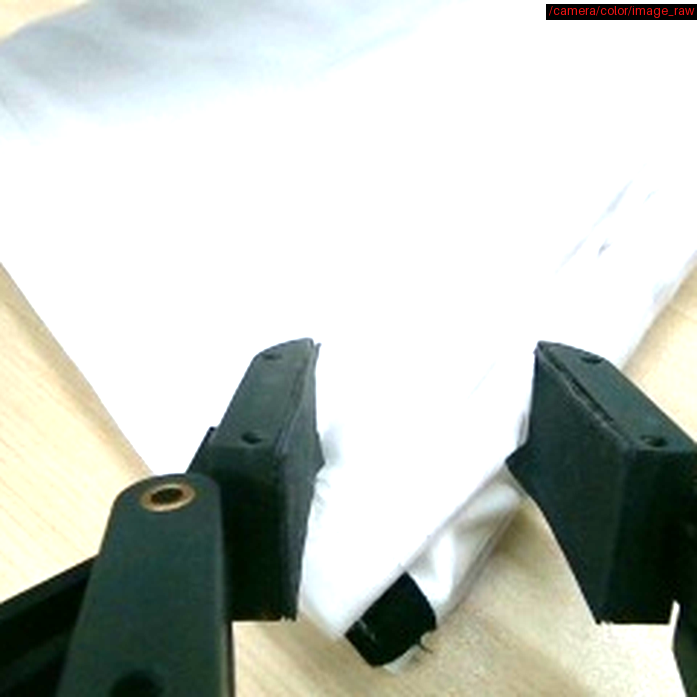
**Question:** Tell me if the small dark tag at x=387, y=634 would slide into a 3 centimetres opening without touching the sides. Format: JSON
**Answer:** {"result": true}

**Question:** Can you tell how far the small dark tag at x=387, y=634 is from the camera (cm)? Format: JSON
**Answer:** {"result_cm": 9.1}

